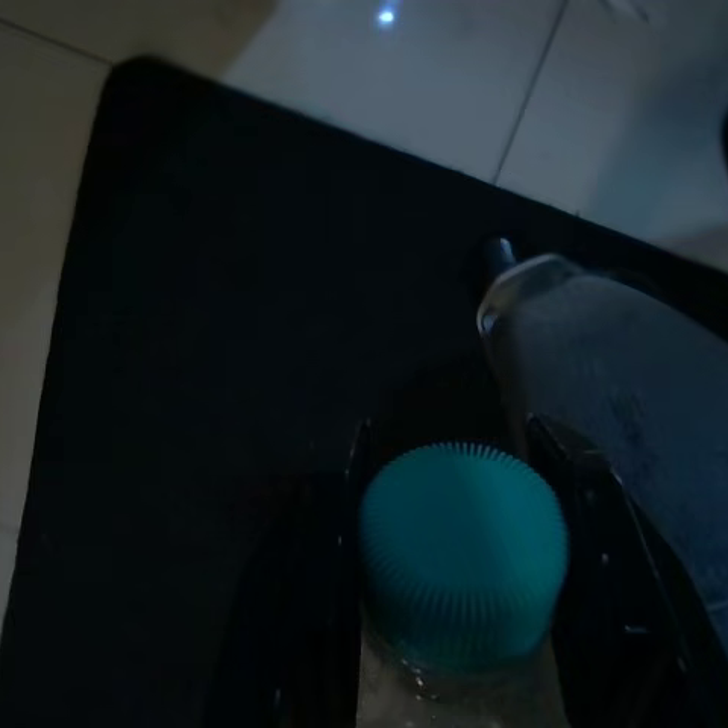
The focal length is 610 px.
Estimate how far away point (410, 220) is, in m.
0.605
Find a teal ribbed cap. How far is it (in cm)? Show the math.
Location: (461, 527)
Endpoints: (463, 445), (463, 671)
Size in pixels = 671 - 445 = 226 px
Actual size ≈ 2.9 cm
Distance from the camera = focal length · actual size / size in pixels = 610 · 2.9 / 226 = 7.8 cm
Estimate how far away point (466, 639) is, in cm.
7.2
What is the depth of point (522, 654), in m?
0.074
